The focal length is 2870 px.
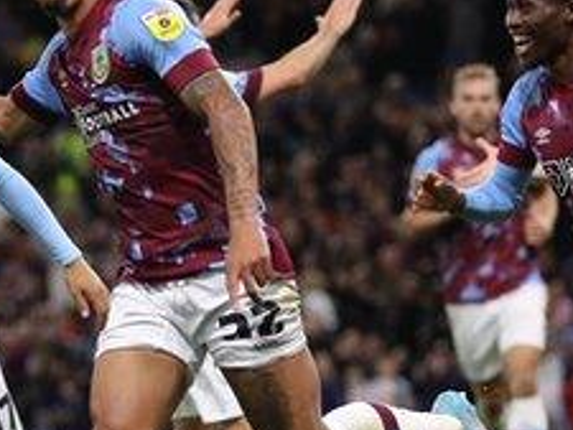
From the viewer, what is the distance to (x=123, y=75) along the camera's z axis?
8959 mm

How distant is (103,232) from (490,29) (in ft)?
15.7

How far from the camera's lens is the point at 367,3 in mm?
34128

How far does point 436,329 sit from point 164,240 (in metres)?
18.0

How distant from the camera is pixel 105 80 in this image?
8994 mm

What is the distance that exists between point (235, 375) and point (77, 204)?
2217 centimetres

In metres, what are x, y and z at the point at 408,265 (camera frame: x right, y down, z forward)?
(1.18, 0.49, 27.82)

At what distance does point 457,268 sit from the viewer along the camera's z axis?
56.2 ft

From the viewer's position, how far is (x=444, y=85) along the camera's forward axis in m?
30.6

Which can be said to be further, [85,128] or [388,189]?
[388,189]

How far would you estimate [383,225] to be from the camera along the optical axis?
28.7 m

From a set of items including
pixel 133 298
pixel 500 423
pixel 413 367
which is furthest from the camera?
pixel 413 367

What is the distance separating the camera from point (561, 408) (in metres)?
25.7

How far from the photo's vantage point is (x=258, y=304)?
8.95m

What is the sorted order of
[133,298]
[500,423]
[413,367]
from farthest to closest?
[413,367]
[500,423]
[133,298]

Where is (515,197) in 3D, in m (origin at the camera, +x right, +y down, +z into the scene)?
(0.84, -0.06, 10.61)

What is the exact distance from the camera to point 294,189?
3025cm

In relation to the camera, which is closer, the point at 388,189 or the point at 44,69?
the point at 44,69

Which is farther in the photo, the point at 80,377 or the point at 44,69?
the point at 80,377

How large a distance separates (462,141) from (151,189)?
7.82 meters

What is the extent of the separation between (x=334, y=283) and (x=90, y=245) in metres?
3.13

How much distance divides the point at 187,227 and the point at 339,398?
705 inches

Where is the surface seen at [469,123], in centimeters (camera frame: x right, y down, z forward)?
(102, -51, 1607)
